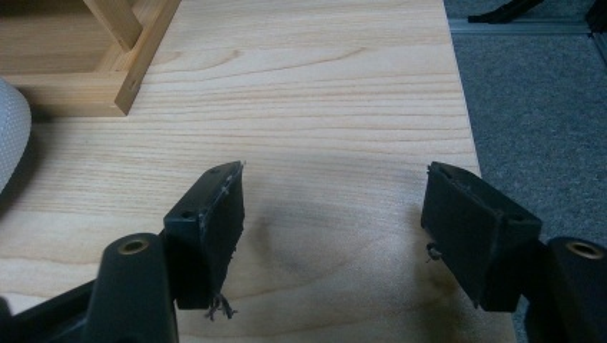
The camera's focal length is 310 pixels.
- Estimate the true distance between the point at (x=305, y=182) and the point at (x=590, y=203). Use inches. Digits only.
= 35.7
- Which object lies further away from the lens, the point at (x=305, y=182) or the point at (x=228, y=327)?
= point at (x=305, y=182)
- The point at (x=341, y=100) is further than the point at (x=287, y=273) by how much? Use inches. Digits only.
= 1.4
- Which sits closer to the camera, the point at (x=271, y=32) or the point at (x=340, y=309), in this frame?
= point at (x=340, y=309)
- Estimate depth: the point at (x=590, y=203). Use inches. Digits only.
= 28.5
- Measure the point at (x=341, y=100) to the point at (x=228, y=327), straight line. Use inches. Digits only.
= 3.9
